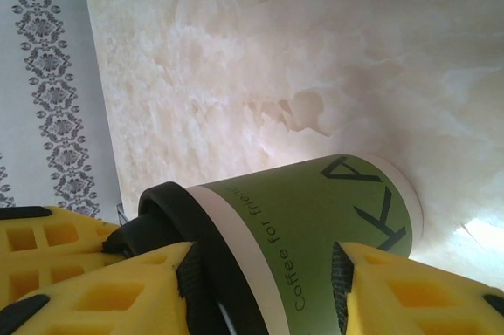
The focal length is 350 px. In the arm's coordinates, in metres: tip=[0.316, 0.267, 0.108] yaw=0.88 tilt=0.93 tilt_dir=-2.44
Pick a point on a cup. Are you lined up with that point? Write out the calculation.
Cup: at (335, 213)
Spot straight below the gripper: (445, 168)
Error right in the picture ≈ -0.012 m
Error up in the picture ≈ -0.007 m
Picture right, in the arm's axes = (cos(yaw), sin(yaw)) = (cos(0.88), sin(0.88)) = (0.637, 0.771)
Picture up, in the arm's axes = (-sin(yaw), cos(yaw)) = (-0.771, 0.637)
Move = error right · picture right + error up · picture up = -0.012 · (0.637, 0.771) + (-0.007) · (-0.771, 0.637) = (-0.002, -0.014) m
Goal = tip + move = (0.316, 0.267) + (-0.002, -0.014) = (0.314, 0.253) m
Length of the move = √((-0.002)² + (-0.014)²) = 0.014 m
Lined up (within 0.02 m)? 0.014 < 0.02, so yes
